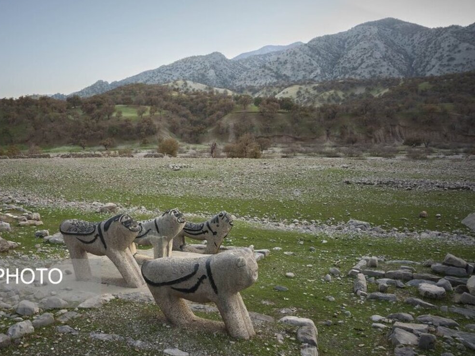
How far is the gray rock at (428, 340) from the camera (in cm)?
606.2
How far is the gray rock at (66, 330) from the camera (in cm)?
627.7
